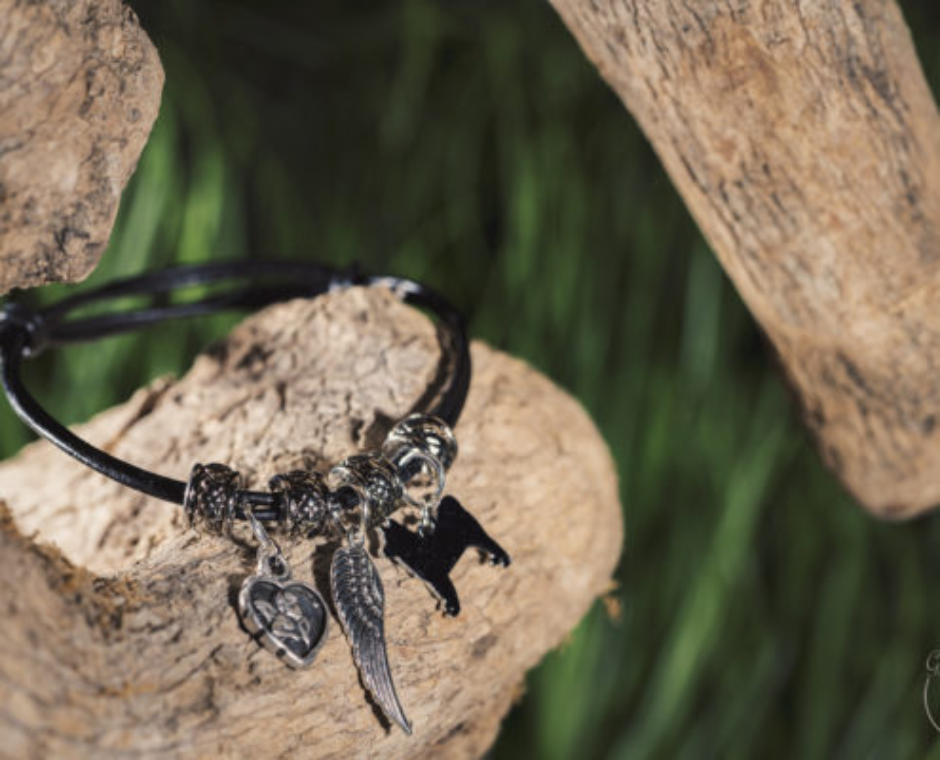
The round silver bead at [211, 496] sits 21.6 centimetres from the camera.
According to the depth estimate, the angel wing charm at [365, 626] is 21.0 centimetres from the camera.
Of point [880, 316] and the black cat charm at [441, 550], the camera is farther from point [880, 316].
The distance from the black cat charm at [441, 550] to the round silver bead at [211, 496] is 3.5 centimetres.
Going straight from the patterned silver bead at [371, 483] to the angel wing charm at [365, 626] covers 2.2 centimetres.
